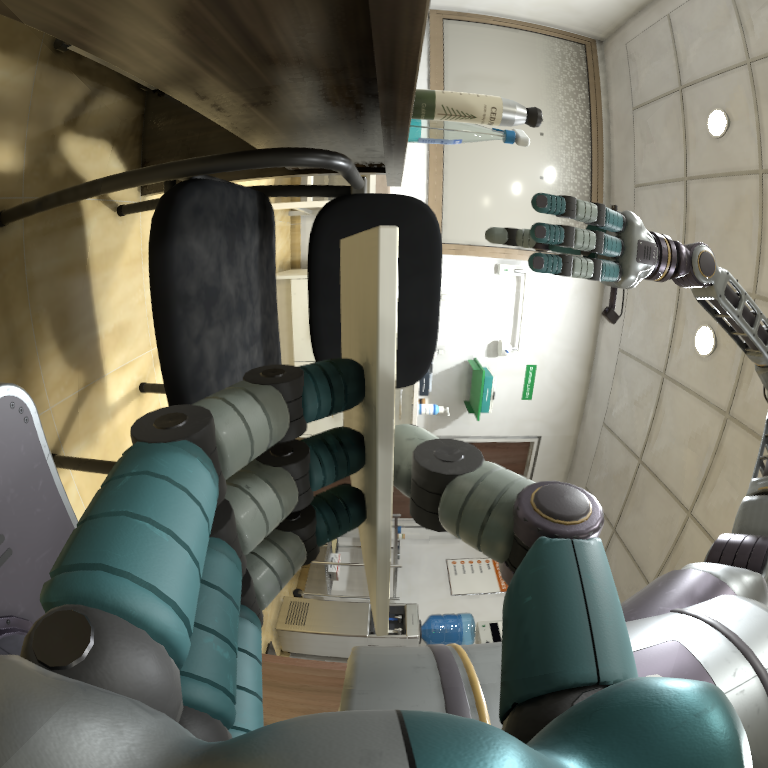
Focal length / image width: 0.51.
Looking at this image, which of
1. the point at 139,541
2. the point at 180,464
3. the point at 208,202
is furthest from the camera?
the point at 208,202

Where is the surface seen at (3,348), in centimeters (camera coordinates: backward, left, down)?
(-48.6, 72.3, -6.7)

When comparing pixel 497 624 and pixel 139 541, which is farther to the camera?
pixel 497 624

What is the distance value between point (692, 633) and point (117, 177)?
0.873m

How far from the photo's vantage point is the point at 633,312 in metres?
2.320

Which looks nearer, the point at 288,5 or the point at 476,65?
the point at 288,5

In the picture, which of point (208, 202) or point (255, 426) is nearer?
point (255, 426)

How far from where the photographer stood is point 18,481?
0.319 metres

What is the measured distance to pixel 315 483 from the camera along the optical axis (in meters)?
0.172

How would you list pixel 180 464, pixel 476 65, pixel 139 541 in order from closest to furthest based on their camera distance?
pixel 139 541
pixel 180 464
pixel 476 65

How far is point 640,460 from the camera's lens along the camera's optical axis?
2.156 metres

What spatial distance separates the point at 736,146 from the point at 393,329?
228.2 cm

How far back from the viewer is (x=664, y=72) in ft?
4.642

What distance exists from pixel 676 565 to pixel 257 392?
2543 mm

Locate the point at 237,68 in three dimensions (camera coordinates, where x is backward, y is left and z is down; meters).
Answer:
(-0.292, 0.153, -0.329)

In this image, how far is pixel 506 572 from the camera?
0.131m

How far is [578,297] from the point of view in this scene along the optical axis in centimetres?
271.0

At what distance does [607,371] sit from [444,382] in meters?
1.295

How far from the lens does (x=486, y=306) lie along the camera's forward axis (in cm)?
276.3

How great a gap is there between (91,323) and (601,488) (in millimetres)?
3223

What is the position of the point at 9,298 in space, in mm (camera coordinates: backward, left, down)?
(-489, 721, -165)

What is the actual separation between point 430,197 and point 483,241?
49.2 cm

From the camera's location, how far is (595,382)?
9.348 ft
